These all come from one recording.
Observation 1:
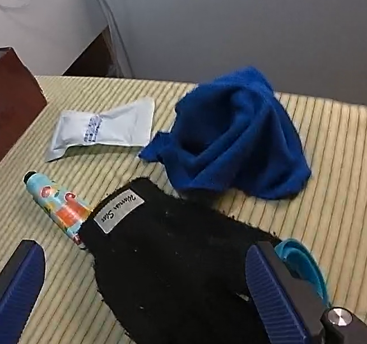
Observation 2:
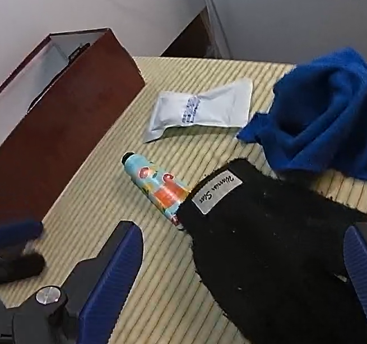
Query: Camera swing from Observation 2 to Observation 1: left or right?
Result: right
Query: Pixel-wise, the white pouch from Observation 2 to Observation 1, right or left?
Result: left
